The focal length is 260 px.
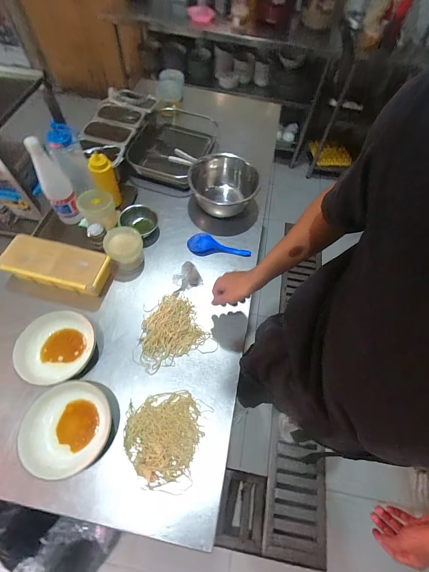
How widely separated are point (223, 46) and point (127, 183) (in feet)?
4.103

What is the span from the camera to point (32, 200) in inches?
49.74

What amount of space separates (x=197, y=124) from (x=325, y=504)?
1755mm

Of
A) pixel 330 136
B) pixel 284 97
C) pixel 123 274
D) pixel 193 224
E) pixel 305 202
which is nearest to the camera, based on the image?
pixel 123 274

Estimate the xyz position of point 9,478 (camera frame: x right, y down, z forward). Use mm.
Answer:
(-401, 377, 502)

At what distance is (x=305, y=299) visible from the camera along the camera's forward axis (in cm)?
39.6

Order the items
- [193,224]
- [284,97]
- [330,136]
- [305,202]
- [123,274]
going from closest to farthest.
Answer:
[123,274], [193,224], [284,97], [330,136], [305,202]

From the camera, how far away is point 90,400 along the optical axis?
565 mm

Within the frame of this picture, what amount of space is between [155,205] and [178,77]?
1.973 ft

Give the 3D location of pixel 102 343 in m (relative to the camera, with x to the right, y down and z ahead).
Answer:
(-0.282, 0.146, 0.647)

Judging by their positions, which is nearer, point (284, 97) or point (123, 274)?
point (123, 274)

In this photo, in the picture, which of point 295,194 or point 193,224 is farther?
point 295,194

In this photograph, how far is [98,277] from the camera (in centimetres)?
65.3

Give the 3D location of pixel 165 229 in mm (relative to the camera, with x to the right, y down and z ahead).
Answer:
(-156, -180, 811)

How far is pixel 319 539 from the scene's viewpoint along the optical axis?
108.9 centimetres

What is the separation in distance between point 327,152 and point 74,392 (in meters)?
2.355

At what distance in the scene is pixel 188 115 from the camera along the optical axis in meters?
1.021

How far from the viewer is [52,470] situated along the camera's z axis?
1.593 ft

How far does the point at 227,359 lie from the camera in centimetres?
64.6

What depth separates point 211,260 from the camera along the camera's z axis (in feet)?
2.663

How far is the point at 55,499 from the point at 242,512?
1.004 metres

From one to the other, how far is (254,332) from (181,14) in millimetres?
1776

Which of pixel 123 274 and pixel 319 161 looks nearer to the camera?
pixel 123 274
